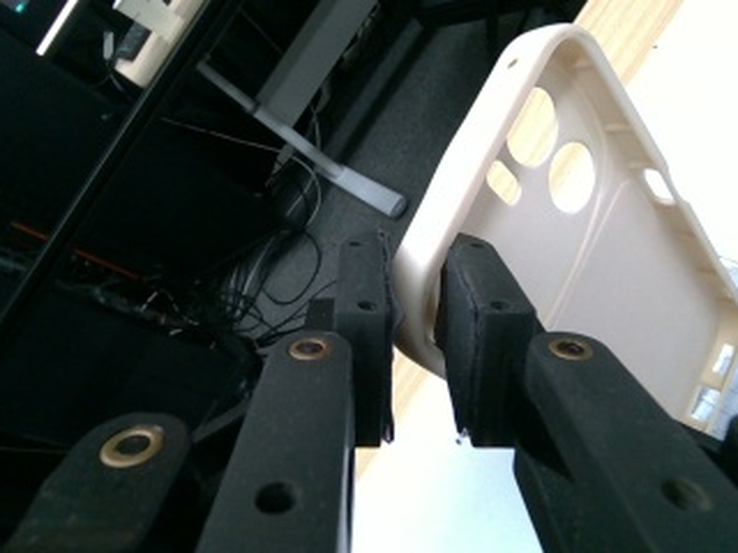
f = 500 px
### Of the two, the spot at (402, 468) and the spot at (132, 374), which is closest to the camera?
spot at (402, 468)

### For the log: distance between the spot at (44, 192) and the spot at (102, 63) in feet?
1.3

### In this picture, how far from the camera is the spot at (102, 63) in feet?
4.3

